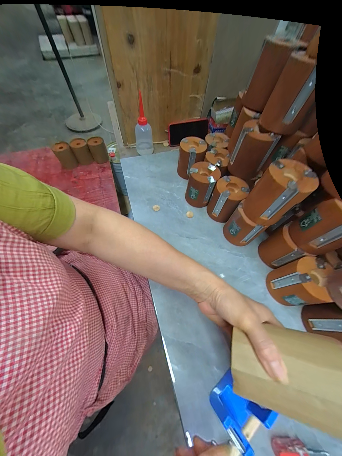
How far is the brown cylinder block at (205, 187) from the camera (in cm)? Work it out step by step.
Edges: (210, 163), (190, 205)
True span ~ 13.0 cm
Apparent span = sqrt((210 - 190)**2 + (205 - 163)**2) = 47 px
Focal length ~ 160 px
Depth = focal length * true span / apparent span = 160 * 13.0 / 47 = 44.3 cm
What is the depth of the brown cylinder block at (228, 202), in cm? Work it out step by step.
Edges: (241, 179), (210, 218)
True span ~ 13.1 cm
Apparent span = sqrt((241 - 210)**2 + (218 - 179)**2) = 50 px
Depth = focal length * true span / apparent span = 160 * 13.1 / 50 = 41.9 cm
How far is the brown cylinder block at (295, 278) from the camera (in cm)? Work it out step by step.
Edges: (265, 281), (325, 281)
True span ~ 12.2 cm
Apparent span = 325 - 265 = 60 px
Depth = focal length * true span / apparent span = 160 * 12.2 / 60 = 32.5 cm
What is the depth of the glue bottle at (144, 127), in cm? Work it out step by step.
Edges: (139, 89), (147, 155)
True span ~ 22.2 cm
Apparent span = sqrt((147 - 139)**2 + (155 - 89)**2) = 66 px
Depth = focal length * true span / apparent span = 160 * 22.2 / 66 = 53.8 cm
